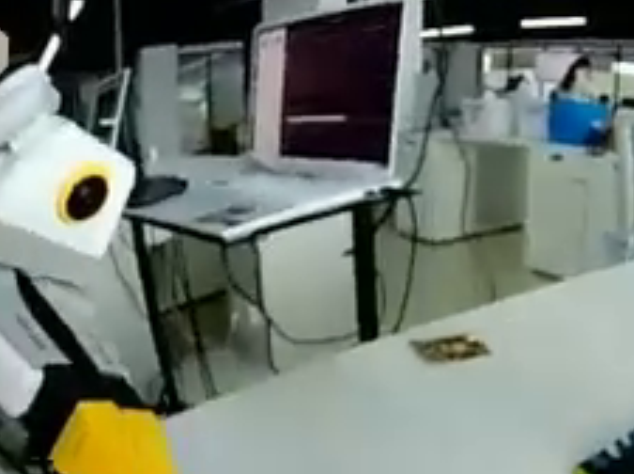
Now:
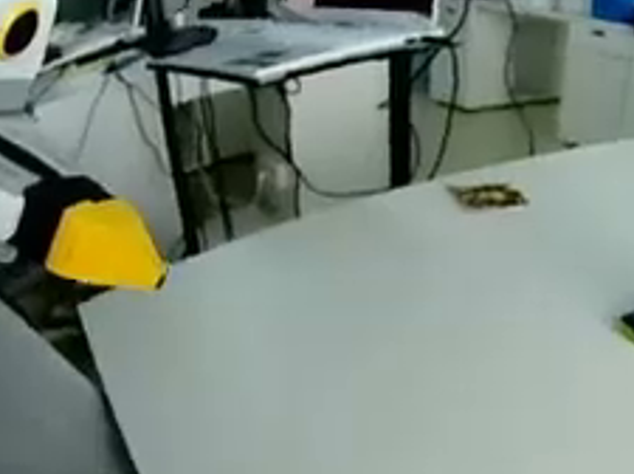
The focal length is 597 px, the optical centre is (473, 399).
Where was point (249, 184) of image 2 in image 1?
[222, 324]
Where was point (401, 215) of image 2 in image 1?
[369, 373]
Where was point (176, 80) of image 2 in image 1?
[150, 230]
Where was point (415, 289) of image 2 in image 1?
[385, 449]
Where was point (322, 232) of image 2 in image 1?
[296, 393]
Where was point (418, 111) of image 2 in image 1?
[382, 255]
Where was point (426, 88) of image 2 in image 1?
[391, 226]
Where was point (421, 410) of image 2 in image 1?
out of view
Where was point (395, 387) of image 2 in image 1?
out of view
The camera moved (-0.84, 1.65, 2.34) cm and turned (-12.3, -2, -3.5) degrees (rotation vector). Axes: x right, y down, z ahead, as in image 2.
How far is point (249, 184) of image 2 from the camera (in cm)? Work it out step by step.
Match in image 1: (222, 324)
Lens distortion: too large to triangulate
Estimated depth ≈ 209.5 cm
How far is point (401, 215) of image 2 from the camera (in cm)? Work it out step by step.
Match in image 1: (369, 373)
Lens distortion: too large to triangulate
Estimated depth ≈ 49.5 cm
